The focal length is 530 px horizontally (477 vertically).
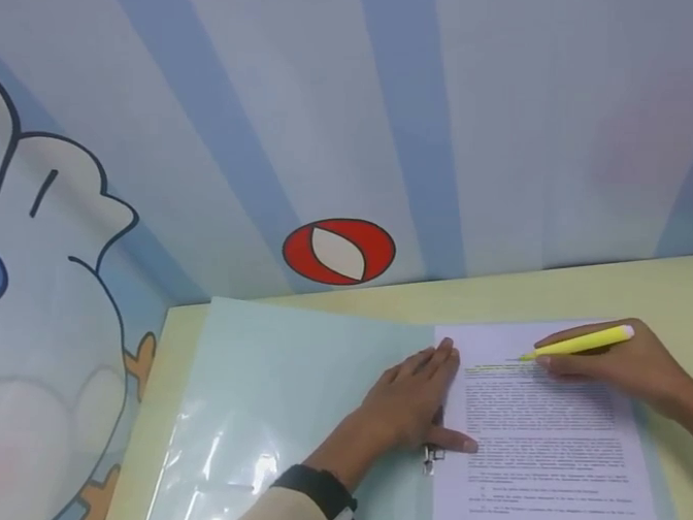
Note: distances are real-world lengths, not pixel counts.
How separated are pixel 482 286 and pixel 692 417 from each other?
30.7cm

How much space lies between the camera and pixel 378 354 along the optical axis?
2.075 ft

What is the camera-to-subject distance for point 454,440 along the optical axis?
0.547 m

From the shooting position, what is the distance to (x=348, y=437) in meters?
0.476

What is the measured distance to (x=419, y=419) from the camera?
516mm

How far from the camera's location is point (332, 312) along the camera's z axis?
0.673 m

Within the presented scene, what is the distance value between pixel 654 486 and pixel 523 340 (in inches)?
8.40

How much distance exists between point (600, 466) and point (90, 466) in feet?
1.760

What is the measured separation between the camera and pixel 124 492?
2.023ft

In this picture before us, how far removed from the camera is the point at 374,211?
0.612 meters

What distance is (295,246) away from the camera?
0.665 metres

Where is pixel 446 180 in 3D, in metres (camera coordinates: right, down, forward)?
(0.106, -0.092, 0.566)

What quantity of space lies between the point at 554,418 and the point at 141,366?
1.698 feet

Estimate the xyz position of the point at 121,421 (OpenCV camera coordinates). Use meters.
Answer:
(-0.271, 0.215, 0.638)

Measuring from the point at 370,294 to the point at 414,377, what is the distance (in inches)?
6.64

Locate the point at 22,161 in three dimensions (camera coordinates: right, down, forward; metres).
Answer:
(-0.327, -0.108, 0.558)

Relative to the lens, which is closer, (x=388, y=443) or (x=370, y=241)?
(x=388, y=443)

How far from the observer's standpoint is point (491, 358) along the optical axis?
2.050 feet

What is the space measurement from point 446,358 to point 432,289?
121mm
